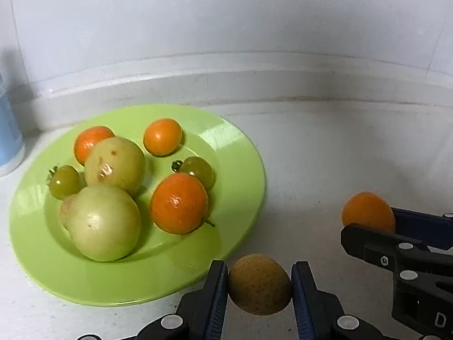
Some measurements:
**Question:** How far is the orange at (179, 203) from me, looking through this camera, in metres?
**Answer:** I'd estimate 0.169 metres.

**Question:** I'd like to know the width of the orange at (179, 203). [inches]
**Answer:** That'd be about 1.4 inches.

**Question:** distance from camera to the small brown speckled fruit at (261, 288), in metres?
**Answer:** About 0.108 metres from the camera.

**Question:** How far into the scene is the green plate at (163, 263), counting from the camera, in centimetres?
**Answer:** Looks like 16.5 centimetres.

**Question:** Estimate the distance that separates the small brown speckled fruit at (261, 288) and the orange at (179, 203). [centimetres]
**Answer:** Just about 8.6 centimetres.

